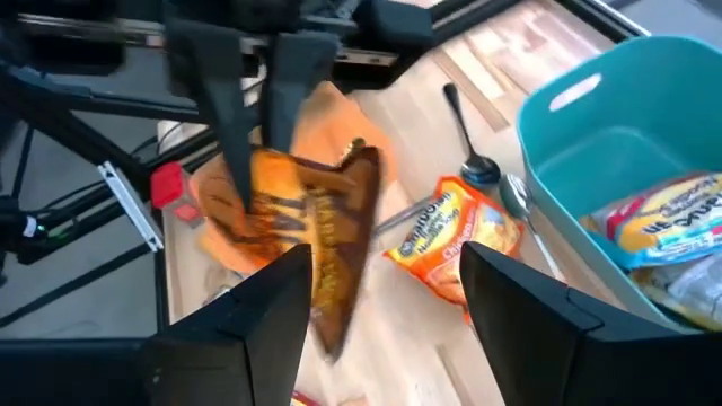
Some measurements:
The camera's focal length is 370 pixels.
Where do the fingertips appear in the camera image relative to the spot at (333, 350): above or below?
above
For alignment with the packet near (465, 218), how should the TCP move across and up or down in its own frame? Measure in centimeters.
right: 10.5 cm, then down: 10.5 cm
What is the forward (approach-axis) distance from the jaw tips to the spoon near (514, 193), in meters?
0.301 m
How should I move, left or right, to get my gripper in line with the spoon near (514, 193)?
right
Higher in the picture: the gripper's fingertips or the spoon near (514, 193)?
the spoon near (514, 193)
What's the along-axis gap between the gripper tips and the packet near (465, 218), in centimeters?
27.5 cm
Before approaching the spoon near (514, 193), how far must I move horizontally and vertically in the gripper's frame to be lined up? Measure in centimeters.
right: 16.7 cm, then down: 8.5 cm
